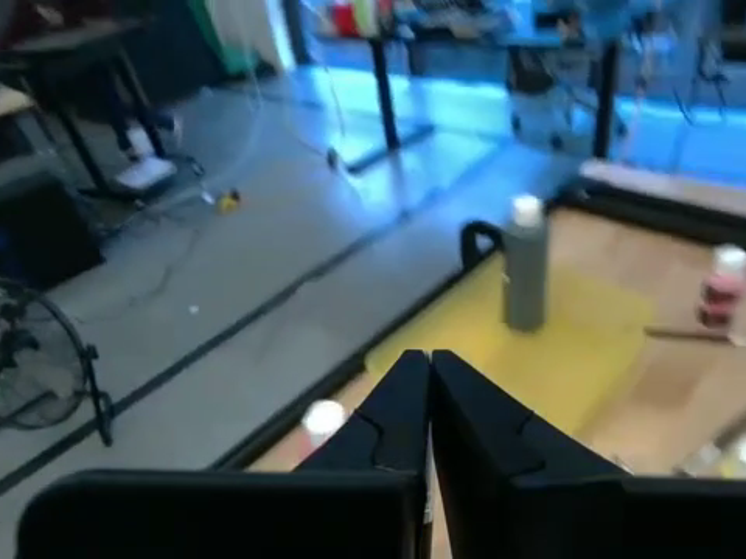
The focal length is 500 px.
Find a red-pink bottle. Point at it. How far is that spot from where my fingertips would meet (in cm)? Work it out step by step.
Where the fingertips would meet: at (424, 372), depth ≈ 11.0 cm
Red-pink bottle: at (723, 289), depth ≈ 51.4 cm
Forward = object depth - fingertip depth = 51.4 - 11.0 = 40.4 cm
Right of the fingertips ≈ 34.6 cm
Down from the fingertips ≈ -1.4 cm
Total distance = √(forward² + right² + down²) = √(40.4² + 34.6² + (-1.4)²) = 53.2 cm
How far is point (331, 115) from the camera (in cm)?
394.8
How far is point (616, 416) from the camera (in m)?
0.491
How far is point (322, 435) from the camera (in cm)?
33.5
